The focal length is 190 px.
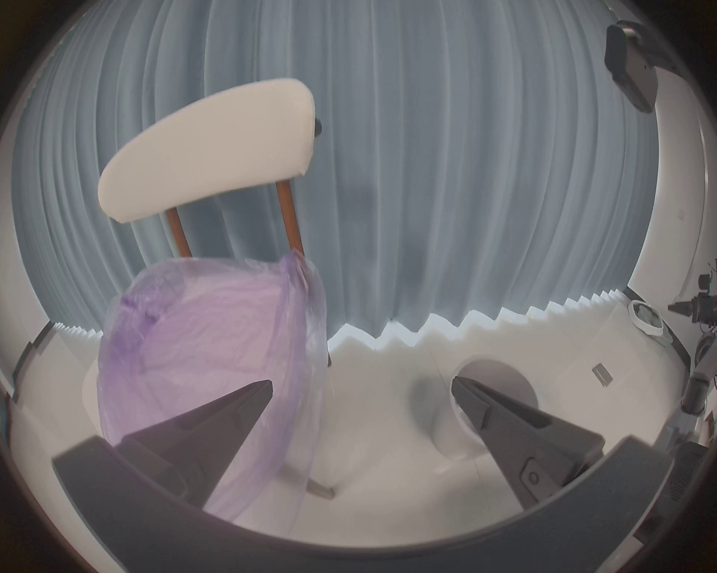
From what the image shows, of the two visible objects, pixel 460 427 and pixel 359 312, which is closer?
pixel 460 427

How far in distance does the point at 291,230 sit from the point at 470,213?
1.768 ft

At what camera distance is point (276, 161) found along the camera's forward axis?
257 millimetres

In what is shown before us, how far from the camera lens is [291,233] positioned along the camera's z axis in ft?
1.211

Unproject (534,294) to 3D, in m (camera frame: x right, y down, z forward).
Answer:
(0.910, 0.039, 0.781)

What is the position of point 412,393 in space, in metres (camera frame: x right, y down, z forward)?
(0.176, 0.354, 0.576)

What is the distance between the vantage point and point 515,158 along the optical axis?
0.460 m

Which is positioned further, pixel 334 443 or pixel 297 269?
pixel 334 443

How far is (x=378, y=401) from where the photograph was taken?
21.99 inches

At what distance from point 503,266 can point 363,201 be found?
614mm

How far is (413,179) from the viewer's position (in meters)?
0.486

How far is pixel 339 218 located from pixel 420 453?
2.342 ft

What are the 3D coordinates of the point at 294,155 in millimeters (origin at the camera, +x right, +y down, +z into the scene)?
(-96, -196, 244)

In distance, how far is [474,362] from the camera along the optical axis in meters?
0.408

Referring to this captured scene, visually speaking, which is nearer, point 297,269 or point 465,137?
point 297,269

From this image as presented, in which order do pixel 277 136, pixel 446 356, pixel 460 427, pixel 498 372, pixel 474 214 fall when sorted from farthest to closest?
pixel 446 356
pixel 474 214
pixel 498 372
pixel 460 427
pixel 277 136

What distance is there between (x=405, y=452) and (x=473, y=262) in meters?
0.628

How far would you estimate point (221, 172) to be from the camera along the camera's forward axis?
0.275 meters

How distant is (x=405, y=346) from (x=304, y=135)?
2.460 feet

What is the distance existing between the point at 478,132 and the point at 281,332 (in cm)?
69.3

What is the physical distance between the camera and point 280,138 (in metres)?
0.234

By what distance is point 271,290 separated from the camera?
0.299m

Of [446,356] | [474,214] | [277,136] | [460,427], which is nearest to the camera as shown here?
[277,136]
